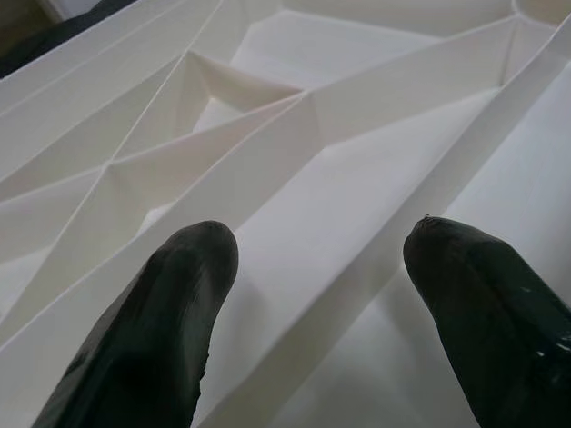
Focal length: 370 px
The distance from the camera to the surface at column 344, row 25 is 23.1 cm.
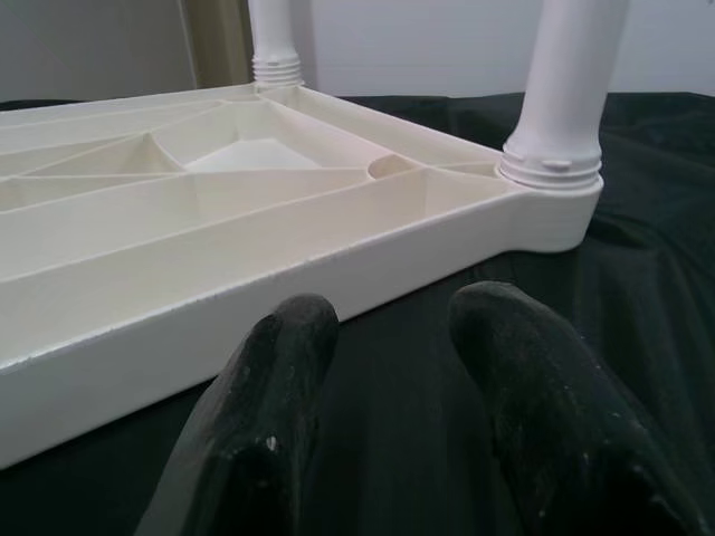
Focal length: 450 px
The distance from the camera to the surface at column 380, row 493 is 10.6 cm.
